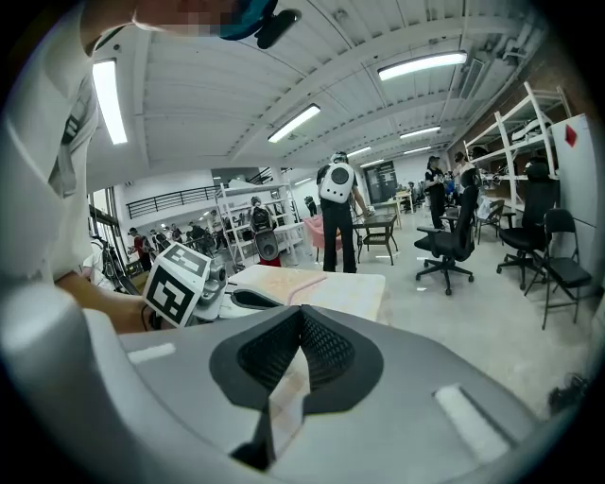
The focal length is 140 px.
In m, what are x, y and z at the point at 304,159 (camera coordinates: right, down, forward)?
(0.098, -2.881, 4.901)

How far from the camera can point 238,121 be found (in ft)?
6.865

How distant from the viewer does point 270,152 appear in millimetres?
3951

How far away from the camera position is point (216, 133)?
86.85 inches

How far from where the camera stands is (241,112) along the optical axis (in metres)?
1.864

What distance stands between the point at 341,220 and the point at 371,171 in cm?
477.7

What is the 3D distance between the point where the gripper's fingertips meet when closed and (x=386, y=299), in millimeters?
422

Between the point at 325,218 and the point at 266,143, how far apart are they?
2.967 meters

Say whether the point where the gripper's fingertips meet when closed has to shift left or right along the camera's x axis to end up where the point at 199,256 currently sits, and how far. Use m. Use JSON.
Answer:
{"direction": "left", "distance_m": 0.141}

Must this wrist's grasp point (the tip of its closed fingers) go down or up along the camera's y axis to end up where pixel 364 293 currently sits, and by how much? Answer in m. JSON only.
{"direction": "down", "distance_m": 0.123}

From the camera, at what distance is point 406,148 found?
441.3cm

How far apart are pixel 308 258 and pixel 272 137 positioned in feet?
8.496

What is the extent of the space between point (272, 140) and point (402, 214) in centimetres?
516.7

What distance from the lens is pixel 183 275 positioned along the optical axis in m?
0.125

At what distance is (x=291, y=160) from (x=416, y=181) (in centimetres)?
501.0

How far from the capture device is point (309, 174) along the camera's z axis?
194.68 inches

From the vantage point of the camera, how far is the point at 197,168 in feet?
9.260

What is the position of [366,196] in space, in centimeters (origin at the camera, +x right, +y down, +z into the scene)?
(256.0, -164.8, 533.0)

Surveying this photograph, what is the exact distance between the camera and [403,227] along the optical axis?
3375 mm

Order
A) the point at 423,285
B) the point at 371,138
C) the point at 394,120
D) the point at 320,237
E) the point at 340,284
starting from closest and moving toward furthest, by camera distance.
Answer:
the point at 340,284
the point at 423,285
the point at 320,237
the point at 394,120
the point at 371,138

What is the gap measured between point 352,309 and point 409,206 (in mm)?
6443

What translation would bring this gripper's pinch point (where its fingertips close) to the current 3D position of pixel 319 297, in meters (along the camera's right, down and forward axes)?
(0.067, 0.149, 0.352)

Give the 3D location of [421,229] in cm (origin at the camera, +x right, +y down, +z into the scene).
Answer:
(119.3, -8.1, 119.6)

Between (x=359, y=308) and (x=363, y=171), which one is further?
(x=363, y=171)

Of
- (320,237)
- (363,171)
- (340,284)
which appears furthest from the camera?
(363,171)

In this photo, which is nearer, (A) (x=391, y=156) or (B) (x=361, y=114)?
(B) (x=361, y=114)

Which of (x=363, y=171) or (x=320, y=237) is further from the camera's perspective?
(x=363, y=171)
